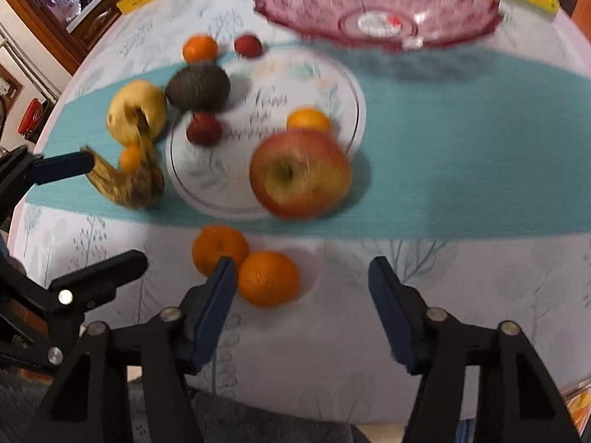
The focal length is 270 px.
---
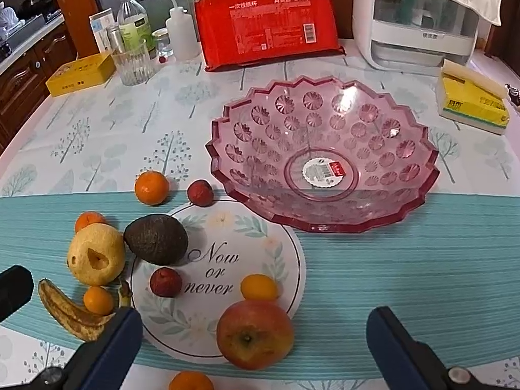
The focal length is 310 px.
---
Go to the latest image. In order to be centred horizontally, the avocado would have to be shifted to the right.
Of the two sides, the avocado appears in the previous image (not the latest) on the left.
